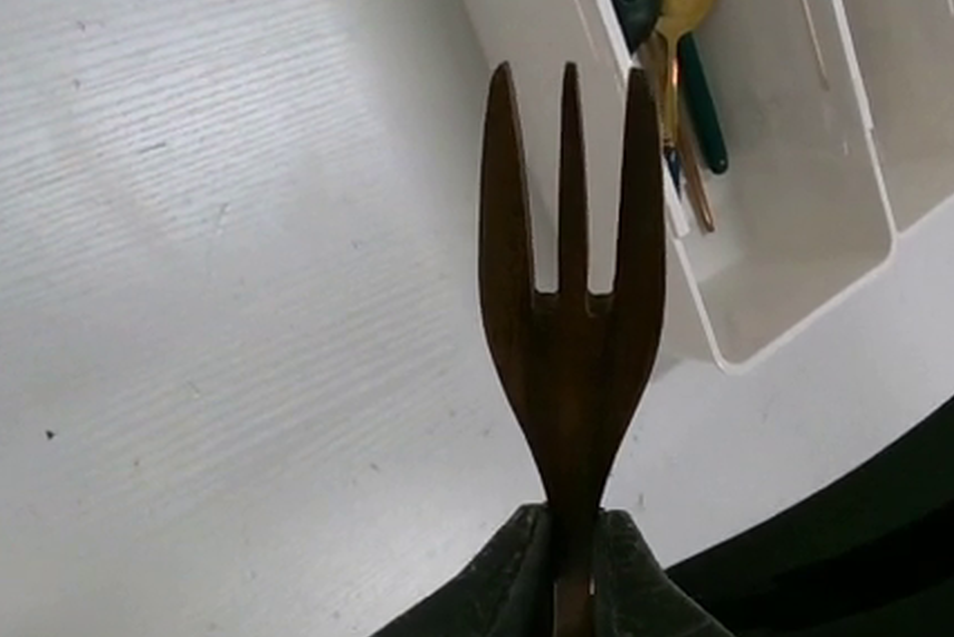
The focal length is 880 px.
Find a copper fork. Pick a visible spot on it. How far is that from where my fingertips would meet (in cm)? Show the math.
Where the fingertips would meet: at (568, 526), depth: about 14.9 cm
Copper fork: at (575, 352), depth: about 12.5 cm
Ahead = object depth - fingertip depth = 12.5 - 14.9 = -2.4 cm
Right of the fingertips: about 0.2 cm
Down from the fingertips: about -2.7 cm
Distance = sqrt(ahead^2 + right^2 + down^2) = sqrt((-2.4)^2 + 0.2^2 + (-2.7)^2) = 3.6 cm
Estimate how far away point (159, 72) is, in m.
0.312
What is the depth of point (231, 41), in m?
0.326
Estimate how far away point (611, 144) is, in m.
0.360
